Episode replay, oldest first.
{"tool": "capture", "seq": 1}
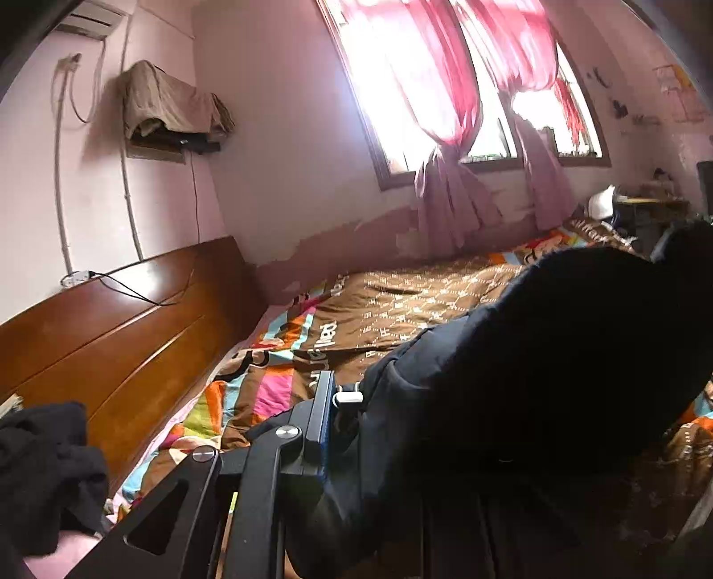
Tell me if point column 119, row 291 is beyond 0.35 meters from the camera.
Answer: Yep.
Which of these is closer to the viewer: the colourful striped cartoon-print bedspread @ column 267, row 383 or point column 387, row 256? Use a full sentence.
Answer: Between the colourful striped cartoon-print bedspread @ column 267, row 383 and point column 387, row 256, the one that comes first in depth is the colourful striped cartoon-print bedspread @ column 267, row 383.
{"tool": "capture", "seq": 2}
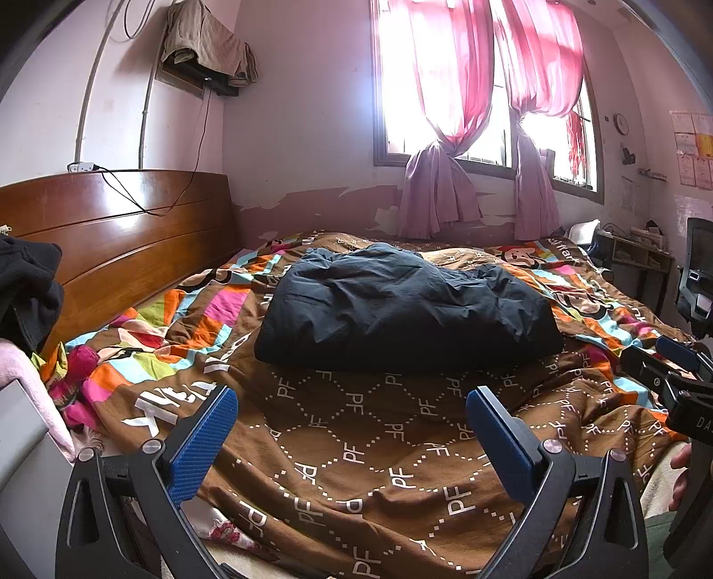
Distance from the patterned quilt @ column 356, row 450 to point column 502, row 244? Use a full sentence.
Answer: The patterned quilt @ column 356, row 450 lies at a distance from point column 502, row 244 of about 1.62 meters.
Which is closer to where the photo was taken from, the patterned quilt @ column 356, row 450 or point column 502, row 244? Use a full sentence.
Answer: The nearer to the camera, of the patterned quilt @ column 356, row 450 and point column 502, row 244, is the patterned quilt @ column 356, row 450.
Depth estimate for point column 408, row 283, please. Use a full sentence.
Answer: Point column 408, row 283 is at a depth of 0.44 meters.
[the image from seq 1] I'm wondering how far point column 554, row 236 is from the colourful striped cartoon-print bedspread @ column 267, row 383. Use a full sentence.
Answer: The segment joining the colourful striped cartoon-print bedspread @ column 267, row 383 and point column 554, row 236 has a length of 1.56 meters.
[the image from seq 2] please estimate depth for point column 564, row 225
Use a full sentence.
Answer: Point column 564, row 225 lies at roughly 1.40 meters from the camera.
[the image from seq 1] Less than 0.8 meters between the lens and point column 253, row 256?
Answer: Nope.
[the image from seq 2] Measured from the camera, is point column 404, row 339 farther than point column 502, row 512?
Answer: Yep.
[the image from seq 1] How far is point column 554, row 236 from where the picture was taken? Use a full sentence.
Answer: The camera is separated from point column 554, row 236 by 1.19 meters.
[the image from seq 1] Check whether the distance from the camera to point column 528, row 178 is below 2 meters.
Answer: Yep.
